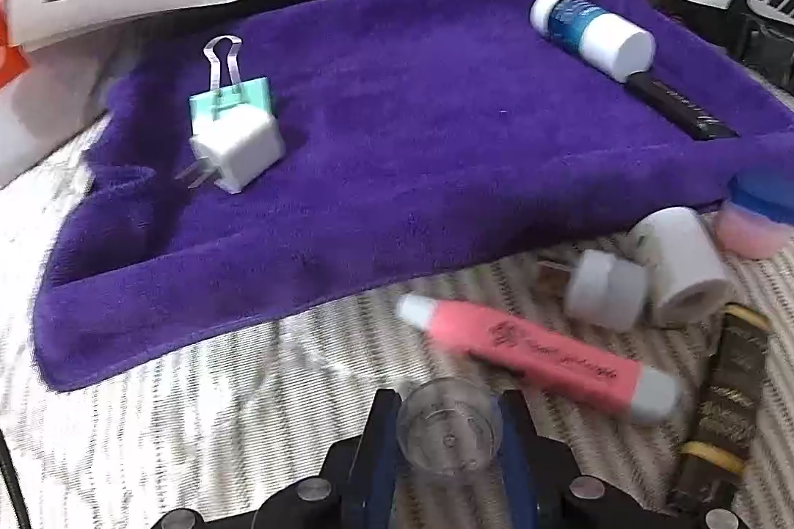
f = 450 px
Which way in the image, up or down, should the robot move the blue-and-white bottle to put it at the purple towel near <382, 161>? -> Down
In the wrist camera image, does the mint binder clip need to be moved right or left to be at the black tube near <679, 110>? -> Right
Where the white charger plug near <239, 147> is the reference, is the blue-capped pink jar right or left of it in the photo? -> Right
